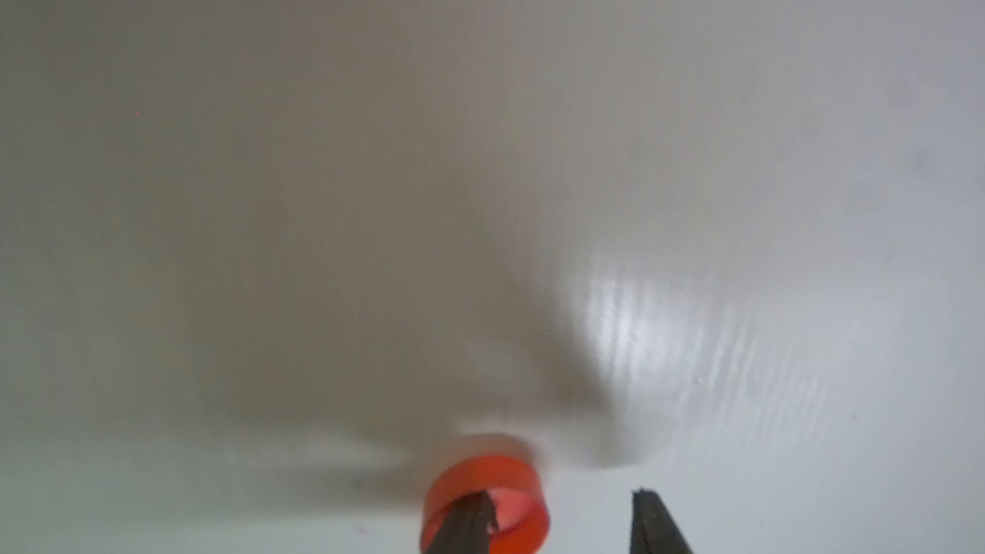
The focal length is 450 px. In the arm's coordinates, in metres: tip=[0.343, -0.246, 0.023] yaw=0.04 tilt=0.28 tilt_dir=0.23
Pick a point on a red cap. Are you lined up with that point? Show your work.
Red cap: at (519, 544)
Where the gripper would land: (555, 498)
Error right in the image: about -0.008 m
Error up in the image: about -0.010 m
Image right, in the arm's axes = (cos(yaw), sin(yaw)) = (cos(0.04), sin(0.04)) = (0.999, 0.040)
Image up, in the arm's axes = (-sin(yaw), cos(yaw)) = (-0.040, 0.999)
Move = error right * image right + error up * image up = -0.008 * (0.999, 0.040) + (-0.010) * (-0.040, 0.999) = (-0.008, -0.010) m
Goal = tip + move = (0.343, -0.246) + (-0.008, -0.010) = (0.335, -0.256) m
Distance to move = sqrt((-0.008)^2 + (-0.010)^2) = 0.013 m
Lined up (within 0.02 m)? 0.013 < 0.02, so yes
